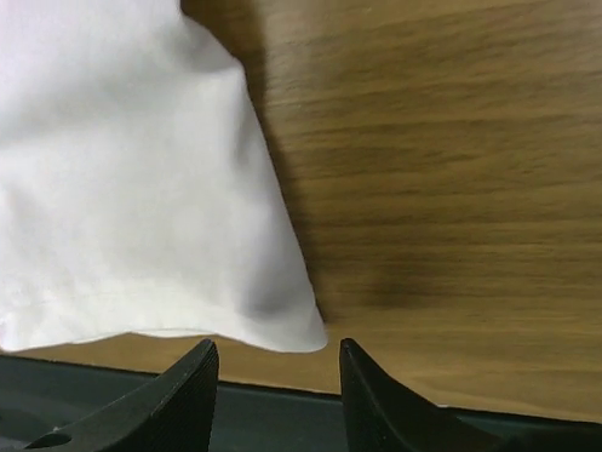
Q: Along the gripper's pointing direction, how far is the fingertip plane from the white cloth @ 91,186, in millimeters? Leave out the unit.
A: 42
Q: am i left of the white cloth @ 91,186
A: no
